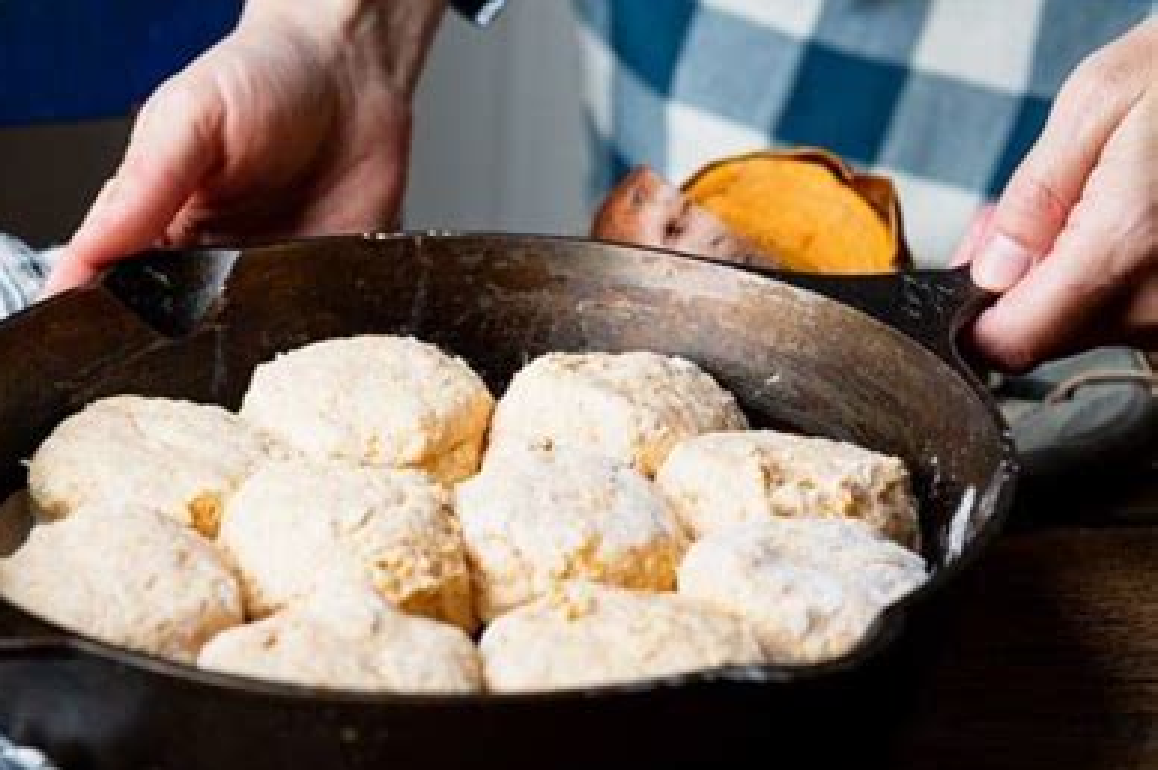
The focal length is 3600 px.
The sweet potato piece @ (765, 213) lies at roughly 47 inches from the camera.
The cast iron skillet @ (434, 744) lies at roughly 33 inches from the camera.
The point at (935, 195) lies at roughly 59 inches from the camera.
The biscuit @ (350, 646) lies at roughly 35 inches from the camera.
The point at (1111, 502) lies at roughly 43 inches from the camera.
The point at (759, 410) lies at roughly 42 inches from the camera.
